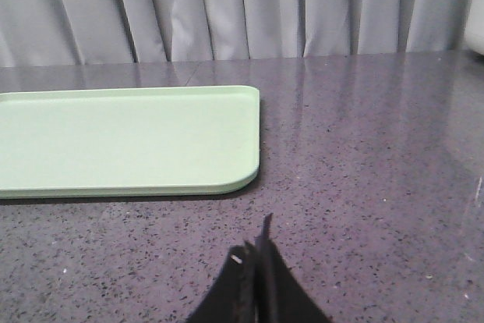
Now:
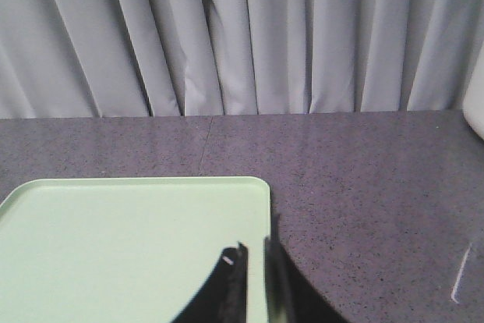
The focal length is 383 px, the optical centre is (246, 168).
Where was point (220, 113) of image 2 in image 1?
[209, 58]
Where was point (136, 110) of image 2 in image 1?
[120, 56]
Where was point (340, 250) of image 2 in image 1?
[340, 132]
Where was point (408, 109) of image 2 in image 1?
[407, 51]
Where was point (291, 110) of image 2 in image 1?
[284, 53]
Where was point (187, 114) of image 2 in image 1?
[174, 59]
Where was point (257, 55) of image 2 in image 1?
out of view
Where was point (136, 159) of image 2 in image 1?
[116, 86]
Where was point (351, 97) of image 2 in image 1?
[347, 38]
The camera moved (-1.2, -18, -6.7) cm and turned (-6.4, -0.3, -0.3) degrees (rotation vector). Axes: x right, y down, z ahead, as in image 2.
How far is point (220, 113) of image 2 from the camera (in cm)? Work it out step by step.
In image 1: (209, 58)
Lens distortion: small
Without the rotation = (209, 58) rotated by (6.4, 0.3, 0.3) degrees = (210, 10)
Parallax in y = 10 − 113 = -103 px
Pixels from centre = 10 − 168 = -158 px
Depth = (focal length × move down − pixels from centre × move ahead) ÷ parallax = (383 × (-18) − (-158) × (-6.7)) ÷ (-103) = (-6894 − 1058.6) ÷ (-103) = -7952.6 ÷ (-103) = 77.2 cm
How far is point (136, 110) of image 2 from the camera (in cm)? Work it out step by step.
In image 1: (120, 56)
Lens distortion: small
Without the rotation = (120, 56) rotated by (6.4, 0.3, 0.3) degrees = (118, 7)
Parallax in y = 7 − 110 = -103 px
Pixels from centre = 7 − 168 = -161 px
Depth = (focal length × move down − pixels from centre × move ahead) ÷ parallax = (383 × (-18) − (-161) × (-6.7)) ÷ (-103) = (-6894 − 1078.7) ÷ (-103) = -7972.7 ÷ (-103) = 77.4 cm
